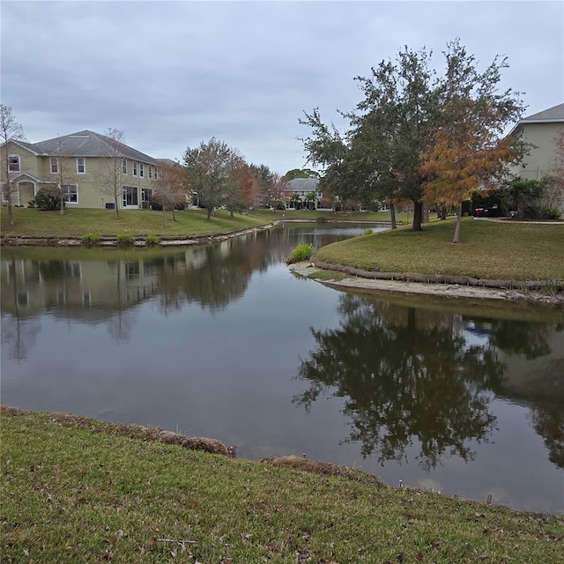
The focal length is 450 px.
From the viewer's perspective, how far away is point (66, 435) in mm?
5930

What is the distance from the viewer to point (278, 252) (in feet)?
116

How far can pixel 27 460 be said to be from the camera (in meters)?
4.99

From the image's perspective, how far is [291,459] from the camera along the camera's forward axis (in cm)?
619

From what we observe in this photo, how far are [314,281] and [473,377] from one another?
13206 millimetres

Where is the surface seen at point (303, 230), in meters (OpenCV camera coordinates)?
(2.89, -6.91, 60.47)

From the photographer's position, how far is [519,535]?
4.44 m

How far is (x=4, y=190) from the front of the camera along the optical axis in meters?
39.8

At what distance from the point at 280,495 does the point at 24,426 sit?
376 centimetres

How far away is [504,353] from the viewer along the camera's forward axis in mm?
11766

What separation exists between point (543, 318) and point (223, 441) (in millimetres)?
12629

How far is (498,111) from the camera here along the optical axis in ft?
76.5

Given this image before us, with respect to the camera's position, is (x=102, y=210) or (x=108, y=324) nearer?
(x=108, y=324)

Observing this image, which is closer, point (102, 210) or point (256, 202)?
point (102, 210)

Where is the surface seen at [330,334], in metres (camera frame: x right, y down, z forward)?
(1.42, 1.55, 13.32)

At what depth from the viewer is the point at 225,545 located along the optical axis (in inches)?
146

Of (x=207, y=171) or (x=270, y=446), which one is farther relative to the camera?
(x=207, y=171)

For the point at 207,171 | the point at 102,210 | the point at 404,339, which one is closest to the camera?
the point at 404,339

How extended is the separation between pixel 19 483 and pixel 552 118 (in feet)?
121

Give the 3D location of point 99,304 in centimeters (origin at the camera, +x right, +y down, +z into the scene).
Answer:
(-662, 81, 1634)

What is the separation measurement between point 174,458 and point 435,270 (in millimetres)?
17573

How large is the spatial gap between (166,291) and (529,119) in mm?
28157

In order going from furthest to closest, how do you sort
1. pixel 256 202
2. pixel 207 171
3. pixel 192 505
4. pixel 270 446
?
pixel 256 202 → pixel 207 171 → pixel 270 446 → pixel 192 505
